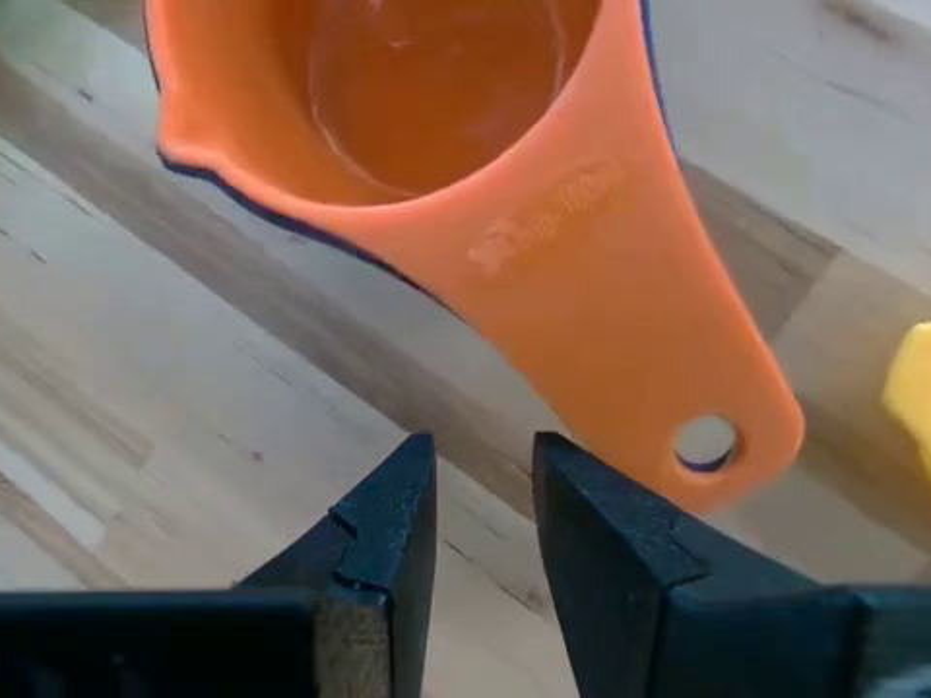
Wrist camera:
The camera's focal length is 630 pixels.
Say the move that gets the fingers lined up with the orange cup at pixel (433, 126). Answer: 10 mm left and 53 mm up should do it.
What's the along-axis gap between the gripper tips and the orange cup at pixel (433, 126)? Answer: That'd be 61 mm.
